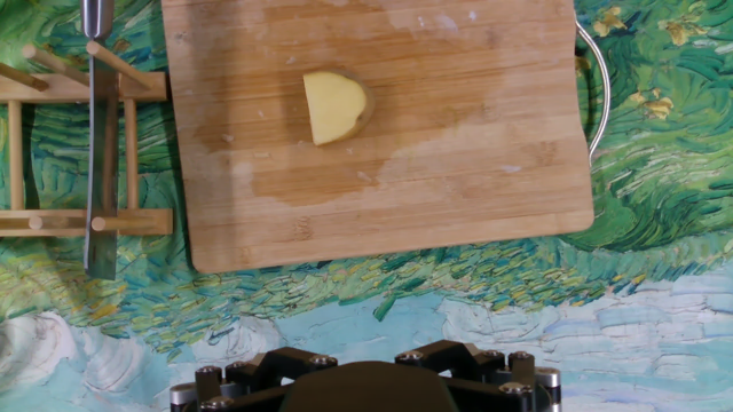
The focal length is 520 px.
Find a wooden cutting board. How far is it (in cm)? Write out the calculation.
Position in the image: (462, 167)
Edges: (179, 137), (575, 93)
Apparent size = √((575 - 179)² + (137 - 93)²) = 398 px
True size ≈ 32.9 cm
Depth = focal length · true size / apparent size = 520 · 32.9 / 398 = 43.0 cm
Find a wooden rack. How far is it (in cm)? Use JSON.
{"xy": [62, 86], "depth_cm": 42.7}
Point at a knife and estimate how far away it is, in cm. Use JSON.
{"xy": [95, 30], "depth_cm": 34.8}
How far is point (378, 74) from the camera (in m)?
0.428
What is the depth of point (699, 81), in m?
0.448
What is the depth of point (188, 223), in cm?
42.9
